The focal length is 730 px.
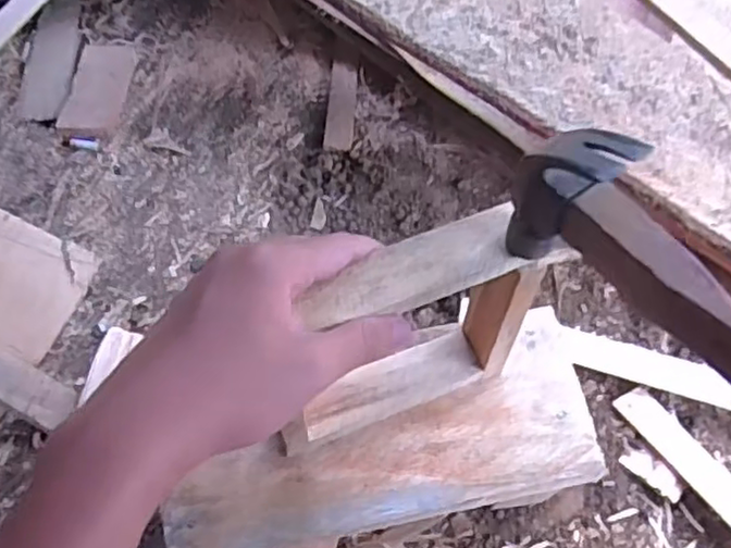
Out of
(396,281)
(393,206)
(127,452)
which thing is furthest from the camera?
(393,206)

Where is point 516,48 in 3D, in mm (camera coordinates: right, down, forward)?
(121, -182, 591)

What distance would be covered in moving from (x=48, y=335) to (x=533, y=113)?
443 millimetres

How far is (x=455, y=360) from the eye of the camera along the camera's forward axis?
0.47 meters

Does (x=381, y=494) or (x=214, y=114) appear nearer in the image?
(x=381, y=494)

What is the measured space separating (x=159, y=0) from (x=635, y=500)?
0.68 metres

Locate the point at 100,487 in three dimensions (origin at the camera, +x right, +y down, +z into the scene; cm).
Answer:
(-9.7, 7.8, 26.8)

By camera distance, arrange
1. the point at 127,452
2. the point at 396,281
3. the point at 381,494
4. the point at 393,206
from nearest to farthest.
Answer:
1. the point at 127,452
2. the point at 396,281
3. the point at 381,494
4. the point at 393,206

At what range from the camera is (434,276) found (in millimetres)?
353

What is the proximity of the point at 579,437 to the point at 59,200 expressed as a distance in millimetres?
511

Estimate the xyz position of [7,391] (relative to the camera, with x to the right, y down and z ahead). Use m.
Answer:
(-0.275, 0.091, 0.563)

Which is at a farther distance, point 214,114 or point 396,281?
point 214,114

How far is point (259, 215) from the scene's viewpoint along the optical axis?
2.202ft

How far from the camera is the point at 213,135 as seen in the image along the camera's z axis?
71.8cm

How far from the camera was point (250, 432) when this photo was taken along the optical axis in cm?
29.6

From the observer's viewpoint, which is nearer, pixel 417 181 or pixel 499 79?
pixel 499 79

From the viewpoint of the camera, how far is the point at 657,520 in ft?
1.82

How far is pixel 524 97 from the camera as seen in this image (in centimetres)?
59.0

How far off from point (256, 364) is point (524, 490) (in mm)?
233

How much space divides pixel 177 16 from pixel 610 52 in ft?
1.50

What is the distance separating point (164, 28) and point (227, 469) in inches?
20.55

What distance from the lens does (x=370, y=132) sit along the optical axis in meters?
0.70

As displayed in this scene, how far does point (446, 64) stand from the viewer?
59.7 centimetres
